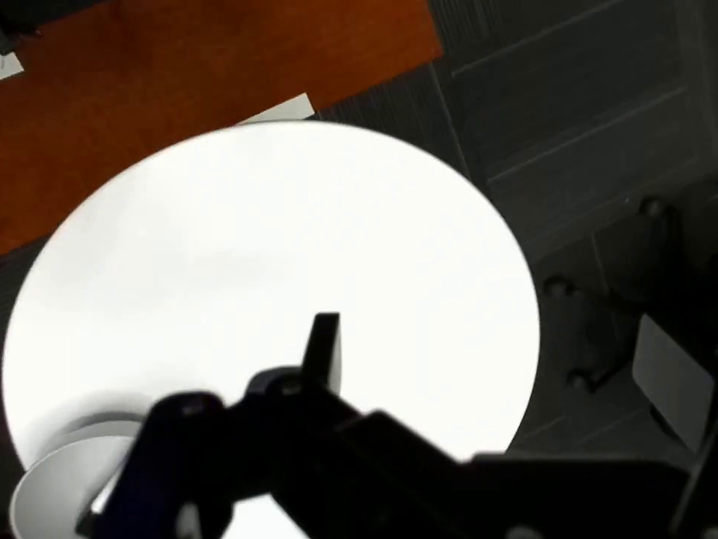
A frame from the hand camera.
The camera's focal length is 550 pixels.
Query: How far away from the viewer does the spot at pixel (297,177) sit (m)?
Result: around 0.567 m
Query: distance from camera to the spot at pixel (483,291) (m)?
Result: around 0.666 m
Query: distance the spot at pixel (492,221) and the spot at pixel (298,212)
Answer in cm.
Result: around 23.2 cm
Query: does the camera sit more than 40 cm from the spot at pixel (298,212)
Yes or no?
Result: yes
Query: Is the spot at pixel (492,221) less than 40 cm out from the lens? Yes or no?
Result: no
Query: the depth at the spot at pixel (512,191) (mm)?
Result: around 1736 mm
